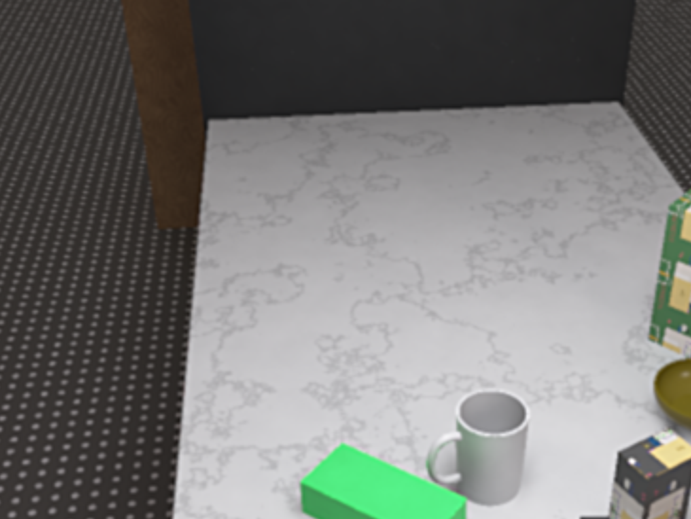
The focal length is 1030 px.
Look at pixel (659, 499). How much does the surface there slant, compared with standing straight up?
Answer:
Approx. 0°.
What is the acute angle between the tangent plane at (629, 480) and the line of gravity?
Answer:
Approx. 0°.
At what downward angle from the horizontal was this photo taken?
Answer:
Approx. 31°.
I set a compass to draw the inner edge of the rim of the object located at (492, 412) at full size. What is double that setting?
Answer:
Approx. 73 mm.
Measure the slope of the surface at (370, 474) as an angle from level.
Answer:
Approx. 0°.
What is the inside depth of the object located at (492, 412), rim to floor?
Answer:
Approx. 100 mm.
